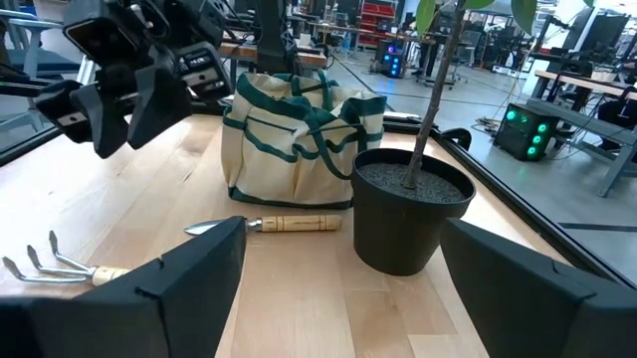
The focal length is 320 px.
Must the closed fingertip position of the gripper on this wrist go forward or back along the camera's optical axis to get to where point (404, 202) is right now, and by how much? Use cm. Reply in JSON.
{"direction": "forward", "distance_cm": 16.3}

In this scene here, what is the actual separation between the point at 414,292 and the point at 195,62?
299 mm

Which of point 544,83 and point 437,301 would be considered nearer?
point 437,301

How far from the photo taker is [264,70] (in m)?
0.659

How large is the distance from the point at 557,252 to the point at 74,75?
2662 millimetres

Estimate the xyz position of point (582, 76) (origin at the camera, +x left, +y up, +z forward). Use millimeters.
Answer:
(-2494, 955, 3007)

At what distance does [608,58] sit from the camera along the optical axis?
9.964 feet

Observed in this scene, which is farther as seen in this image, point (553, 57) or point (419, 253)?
point (553, 57)

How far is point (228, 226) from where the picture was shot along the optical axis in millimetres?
95

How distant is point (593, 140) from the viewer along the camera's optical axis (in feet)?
10.446

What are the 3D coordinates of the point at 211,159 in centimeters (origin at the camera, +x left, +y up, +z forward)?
(16.2, 2.8, 49.6)

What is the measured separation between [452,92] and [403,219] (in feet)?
15.408

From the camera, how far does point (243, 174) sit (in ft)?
1.203

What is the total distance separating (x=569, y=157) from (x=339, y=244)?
12.902 feet

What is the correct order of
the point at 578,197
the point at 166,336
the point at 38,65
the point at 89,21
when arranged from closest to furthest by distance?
the point at 166,336 → the point at 89,21 → the point at 38,65 → the point at 578,197

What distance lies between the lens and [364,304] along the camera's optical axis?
284mm

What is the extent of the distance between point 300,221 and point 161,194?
0.177 meters

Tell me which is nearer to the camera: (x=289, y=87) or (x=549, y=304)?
(x=549, y=304)

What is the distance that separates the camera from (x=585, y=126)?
2742 mm

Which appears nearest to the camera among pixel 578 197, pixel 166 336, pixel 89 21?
pixel 166 336

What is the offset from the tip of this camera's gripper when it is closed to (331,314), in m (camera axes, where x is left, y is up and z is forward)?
(-0.002, -0.096, 0.161)

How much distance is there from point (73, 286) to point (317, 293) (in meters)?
0.200

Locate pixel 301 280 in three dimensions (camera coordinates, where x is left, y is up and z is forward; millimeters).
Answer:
(15, -96, 300)

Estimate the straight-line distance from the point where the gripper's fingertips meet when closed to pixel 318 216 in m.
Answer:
0.266

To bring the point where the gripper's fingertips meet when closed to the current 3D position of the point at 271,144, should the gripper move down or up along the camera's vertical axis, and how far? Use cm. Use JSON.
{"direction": "up", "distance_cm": 5.3}

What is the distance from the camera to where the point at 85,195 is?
0.374m

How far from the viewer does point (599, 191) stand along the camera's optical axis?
2.613 m
